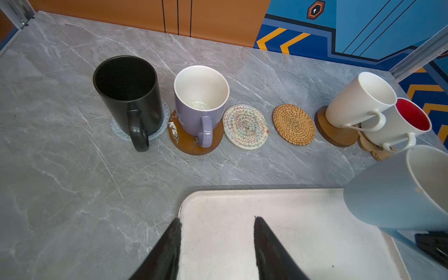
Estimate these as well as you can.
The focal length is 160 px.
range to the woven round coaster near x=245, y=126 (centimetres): 34
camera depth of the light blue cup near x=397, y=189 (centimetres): 17
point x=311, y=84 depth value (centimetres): 46
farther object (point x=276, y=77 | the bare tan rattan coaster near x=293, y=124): point x=276, y=77
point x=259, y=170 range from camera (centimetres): 31
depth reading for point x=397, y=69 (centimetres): 60
